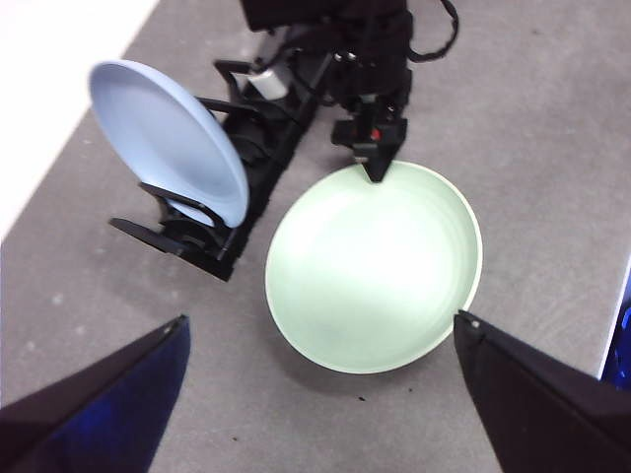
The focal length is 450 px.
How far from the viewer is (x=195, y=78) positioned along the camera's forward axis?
2.129 ft

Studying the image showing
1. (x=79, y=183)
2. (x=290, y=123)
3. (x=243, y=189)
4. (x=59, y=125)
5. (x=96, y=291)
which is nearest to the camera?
(x=243, y=189)

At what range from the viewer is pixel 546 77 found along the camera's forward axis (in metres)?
0.42

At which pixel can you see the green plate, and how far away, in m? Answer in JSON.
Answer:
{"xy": [376, 271], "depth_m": 0.415}

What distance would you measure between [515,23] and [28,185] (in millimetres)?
715

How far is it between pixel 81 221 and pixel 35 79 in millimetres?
241

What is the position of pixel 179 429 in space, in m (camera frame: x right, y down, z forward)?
(-0.139, 0.187, 0.437)

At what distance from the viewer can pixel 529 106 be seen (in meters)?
0.41

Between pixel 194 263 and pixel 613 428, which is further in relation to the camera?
pixel 194 263

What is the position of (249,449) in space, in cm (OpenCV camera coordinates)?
(-6.5, 18.9, 40.0)

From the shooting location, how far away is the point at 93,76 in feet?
1.41

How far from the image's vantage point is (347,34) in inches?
12.92

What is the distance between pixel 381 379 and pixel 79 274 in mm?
428

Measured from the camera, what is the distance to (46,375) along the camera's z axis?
1.764 feet

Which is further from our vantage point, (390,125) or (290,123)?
(290,123)

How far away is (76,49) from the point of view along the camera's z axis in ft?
2.35

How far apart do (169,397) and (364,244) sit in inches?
12.87

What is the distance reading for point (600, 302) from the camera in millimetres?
332

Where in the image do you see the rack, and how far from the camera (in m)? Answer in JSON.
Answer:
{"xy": [197, 233], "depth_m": 0.499}
